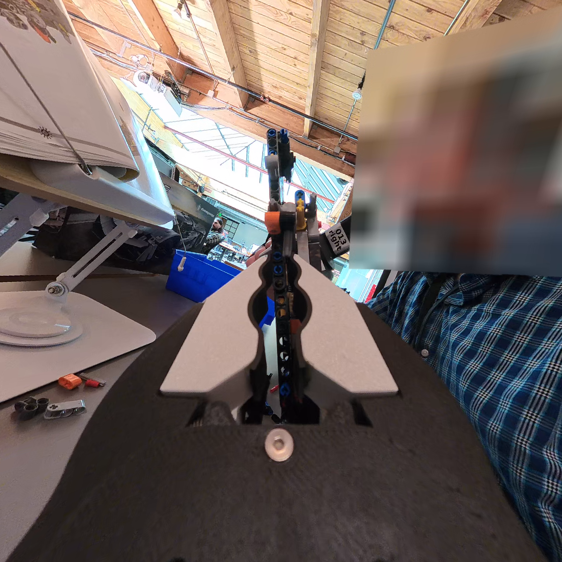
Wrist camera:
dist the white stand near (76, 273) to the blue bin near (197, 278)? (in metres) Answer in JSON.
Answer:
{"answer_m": 0.279}
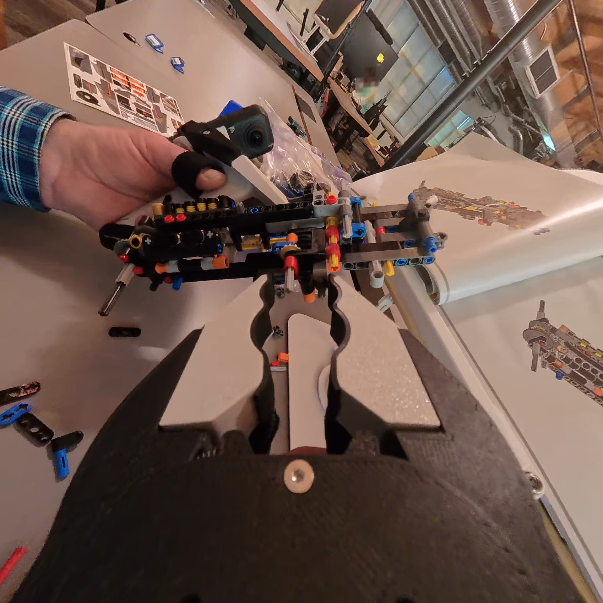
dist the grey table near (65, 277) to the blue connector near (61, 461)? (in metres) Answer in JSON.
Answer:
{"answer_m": 0.147}
